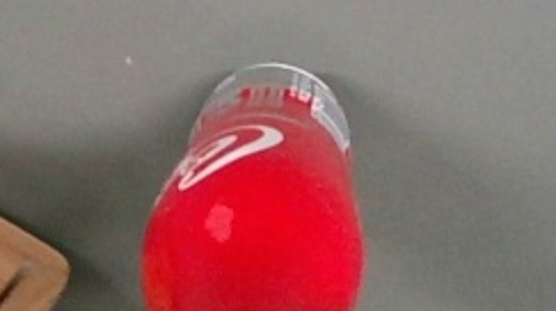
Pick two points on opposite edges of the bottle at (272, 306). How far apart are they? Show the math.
Physical size: about 4.4 cm
Edge pixels: (148, 303), (351, 309)
Size in pixels = sqrt((351 - 148)^2 + (309 - 303)^2) = 203 px
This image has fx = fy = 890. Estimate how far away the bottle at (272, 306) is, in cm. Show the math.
Depth = focal length * physical size / size in pixels = 890 * 4.4 / 203 = 19.3 cm
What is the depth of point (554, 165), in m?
0.331
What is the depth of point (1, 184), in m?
0.343
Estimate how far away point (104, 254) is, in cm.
34.8
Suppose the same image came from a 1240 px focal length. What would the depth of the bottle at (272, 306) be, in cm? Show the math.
Depth = focal length * physical size / size in pixels = 1240 * 4.4 / 203 = 26.9 cm
